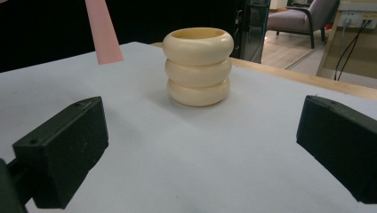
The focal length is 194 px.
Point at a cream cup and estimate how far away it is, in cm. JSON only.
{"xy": [198, 67], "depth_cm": 26.1}
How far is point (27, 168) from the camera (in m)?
0.056
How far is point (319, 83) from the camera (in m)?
0.383
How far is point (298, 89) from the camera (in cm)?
33.0
